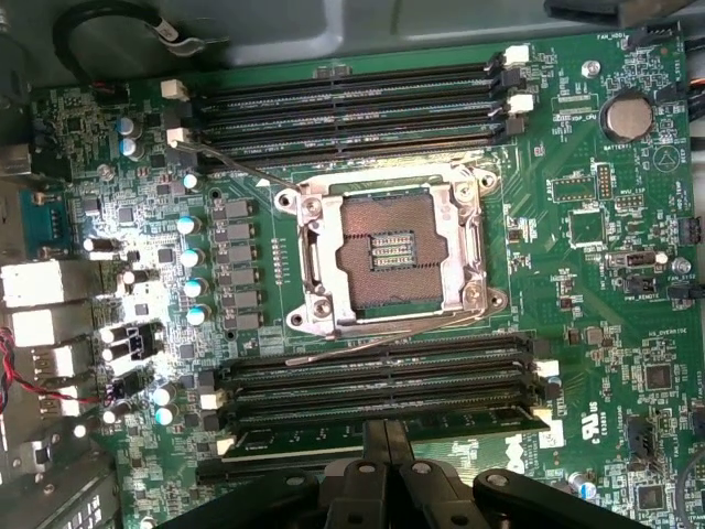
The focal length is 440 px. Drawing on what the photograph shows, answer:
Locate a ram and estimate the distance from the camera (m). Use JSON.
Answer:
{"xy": [462, 422], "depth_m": 0.192}

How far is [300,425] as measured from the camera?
8.07 inches

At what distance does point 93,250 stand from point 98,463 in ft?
0.337

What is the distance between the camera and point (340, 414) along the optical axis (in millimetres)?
207

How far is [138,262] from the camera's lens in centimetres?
20.7

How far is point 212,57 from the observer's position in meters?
0.197

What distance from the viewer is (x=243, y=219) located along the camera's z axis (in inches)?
8.05

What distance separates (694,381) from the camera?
0.678 feet

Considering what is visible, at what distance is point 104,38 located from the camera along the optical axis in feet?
0.551

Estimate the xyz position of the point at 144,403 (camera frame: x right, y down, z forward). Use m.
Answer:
(-0.101, 0.066, 0.210)

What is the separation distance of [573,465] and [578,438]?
0.014 m

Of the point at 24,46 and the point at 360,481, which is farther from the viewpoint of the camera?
the point at 24,46

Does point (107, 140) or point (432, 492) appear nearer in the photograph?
point (432, 492)

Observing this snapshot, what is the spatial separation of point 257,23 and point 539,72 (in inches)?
5.09

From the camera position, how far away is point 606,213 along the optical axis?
20.3 cm

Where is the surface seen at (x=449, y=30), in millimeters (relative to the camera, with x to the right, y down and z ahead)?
(43, -105, 190)

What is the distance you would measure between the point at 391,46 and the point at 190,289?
0.145 m
